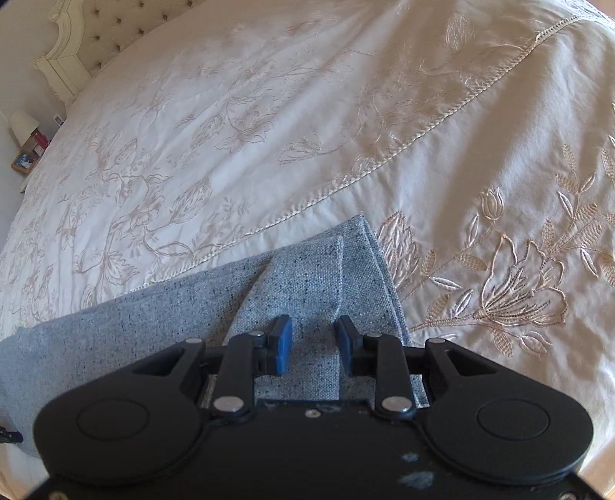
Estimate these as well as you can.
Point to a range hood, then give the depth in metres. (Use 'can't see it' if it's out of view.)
can't see it
Give an estimate of the distance between the spot at (188, 268) and the spot at (333, 208).
approx. 0.136 meters
Locate the bedspread with one point. (Use 'can't see it' if it's out of view.)
(268, 115)
How far would I have to move to get from the spot at (386, 372) to the spot at (462, 85) in a straight line?
approx. 0.219 meters
